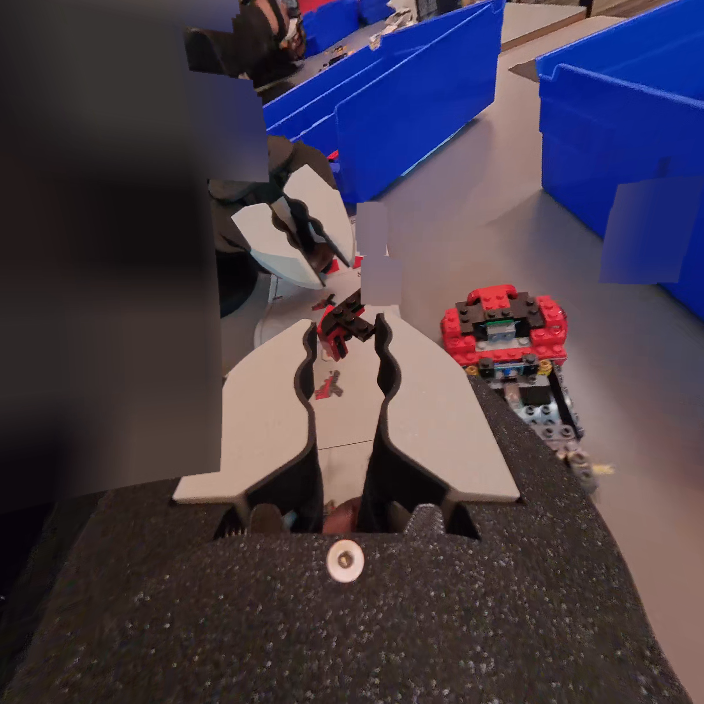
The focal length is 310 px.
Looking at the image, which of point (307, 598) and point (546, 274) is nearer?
point (307, 598)

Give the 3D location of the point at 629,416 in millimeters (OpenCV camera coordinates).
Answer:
(146, 34, 168)

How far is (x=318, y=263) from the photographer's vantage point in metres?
0.255

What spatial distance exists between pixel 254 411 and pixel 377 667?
56 millimetres

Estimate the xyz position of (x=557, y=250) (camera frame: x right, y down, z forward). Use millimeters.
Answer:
(164, -82, 250)

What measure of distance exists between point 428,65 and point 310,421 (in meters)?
0.416

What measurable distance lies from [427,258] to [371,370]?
0.426ft

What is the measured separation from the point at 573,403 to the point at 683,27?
297 millimetres

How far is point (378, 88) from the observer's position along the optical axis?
29.9cm

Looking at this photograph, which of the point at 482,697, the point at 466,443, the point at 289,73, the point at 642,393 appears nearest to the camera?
the point at 482,697

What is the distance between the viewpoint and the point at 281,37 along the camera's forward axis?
86.7 centimetres

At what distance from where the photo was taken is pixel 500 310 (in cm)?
20.2

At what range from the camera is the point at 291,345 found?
0.349 feet

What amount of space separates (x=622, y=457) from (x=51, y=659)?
0.685 ft

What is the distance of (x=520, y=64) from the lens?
513 millimetres

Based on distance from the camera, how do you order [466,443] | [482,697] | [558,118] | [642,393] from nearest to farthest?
[482,697] < [466,443] < [642,393] < [558,118]

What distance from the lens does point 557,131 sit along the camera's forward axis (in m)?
0.244

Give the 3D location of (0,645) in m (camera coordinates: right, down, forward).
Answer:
(-0.188, 0.156, 0.170)

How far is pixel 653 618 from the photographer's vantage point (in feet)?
0.410

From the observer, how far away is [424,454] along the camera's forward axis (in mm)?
71

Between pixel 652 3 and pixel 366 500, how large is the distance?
434.5 cm

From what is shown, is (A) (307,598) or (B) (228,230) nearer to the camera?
(A) (307,598)

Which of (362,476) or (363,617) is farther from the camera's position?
(362,476)
